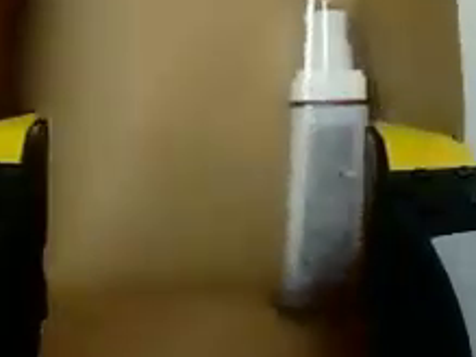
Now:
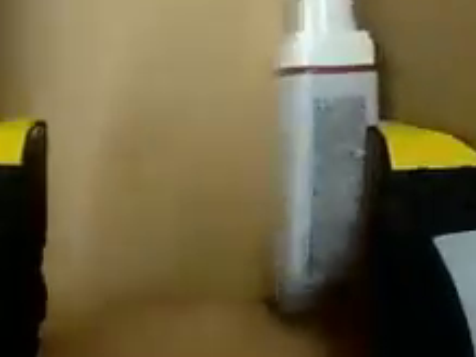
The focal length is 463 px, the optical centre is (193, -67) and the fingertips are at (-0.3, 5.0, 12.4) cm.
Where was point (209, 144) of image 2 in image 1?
[226, 156]
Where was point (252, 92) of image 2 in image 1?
[265, 113]
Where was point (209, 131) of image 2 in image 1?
[226, 144]
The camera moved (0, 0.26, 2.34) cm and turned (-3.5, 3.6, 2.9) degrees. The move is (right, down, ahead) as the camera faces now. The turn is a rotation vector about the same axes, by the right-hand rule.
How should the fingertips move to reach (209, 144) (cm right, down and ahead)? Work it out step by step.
Match in image 1: (226, 156)
Lens distortion: too large to triangulate
Estimated depth ≈ 14.4 cm
Right of the camera ≈ 0.6 cm
Down from the camera ≈ 7.1 cm
From the fingertips = (right, down, depth) - fingertips = (0.6, 7.1, 14.4) - (-0.3, 5.0, 12.4) = (0.9, 2.1, 2.0) cm
Is that point where the fingertips would close? no
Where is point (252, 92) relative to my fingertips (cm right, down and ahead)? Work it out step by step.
Match in image 1: (265, 113)
Lens distortion: too large to triangulate
Estimated depth ≈ 14.9 cm
Right of the camera ≈ 2.0 cm
Down from the camera ≈ 5.3 cm
From the fingertips = (right, down, depth) - fingertips = (2.0, 5.3, 14.9) - (-0.3, 5.0, 12.4) = (2.3, 0.3, 2.5) cm
Is that point where the fingertips would close? no
